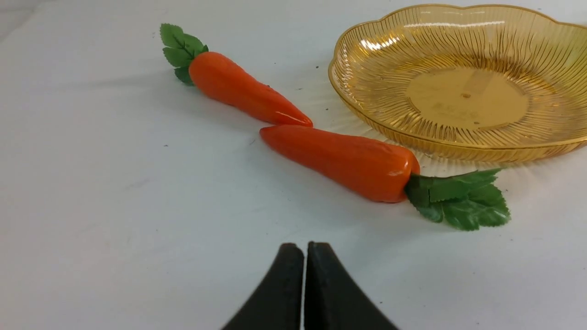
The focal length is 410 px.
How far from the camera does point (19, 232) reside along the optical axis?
30.4 centimetres

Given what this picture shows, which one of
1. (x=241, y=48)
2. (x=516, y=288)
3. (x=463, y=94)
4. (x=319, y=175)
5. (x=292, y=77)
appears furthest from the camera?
(x=241, y=48)

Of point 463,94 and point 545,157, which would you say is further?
point 463,94

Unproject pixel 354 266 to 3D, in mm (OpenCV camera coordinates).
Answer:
(37, 61, 263)

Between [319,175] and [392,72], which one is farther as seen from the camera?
[392,72]

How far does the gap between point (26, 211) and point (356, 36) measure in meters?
0.329

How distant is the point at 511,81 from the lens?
15.69 inches

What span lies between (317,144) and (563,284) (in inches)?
7.09

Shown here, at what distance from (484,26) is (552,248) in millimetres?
256

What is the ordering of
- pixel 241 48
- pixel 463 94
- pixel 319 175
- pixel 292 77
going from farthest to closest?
pixel 241 48 → pixel 292 77 → pixel 463 94 → pixel 319 175

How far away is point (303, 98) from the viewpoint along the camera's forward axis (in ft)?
1.346

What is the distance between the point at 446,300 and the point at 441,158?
0.119 meters

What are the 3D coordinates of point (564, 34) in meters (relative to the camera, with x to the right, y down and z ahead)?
(0.251, -0.127, 0.387)

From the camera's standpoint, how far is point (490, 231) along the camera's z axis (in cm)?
27.7

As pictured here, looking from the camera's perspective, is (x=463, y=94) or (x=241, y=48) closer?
(x=463, y=94)

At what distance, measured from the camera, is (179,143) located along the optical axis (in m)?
0.369

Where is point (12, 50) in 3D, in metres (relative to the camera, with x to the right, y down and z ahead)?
(-0.369, -0.157, 0.541)

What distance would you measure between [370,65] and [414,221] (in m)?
0.193

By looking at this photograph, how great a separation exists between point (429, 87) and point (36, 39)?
513 mm

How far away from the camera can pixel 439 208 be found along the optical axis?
0.921 ft

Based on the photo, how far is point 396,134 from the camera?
1.011 ft

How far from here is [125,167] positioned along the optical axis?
1.145 ft

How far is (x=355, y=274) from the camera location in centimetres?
25.8
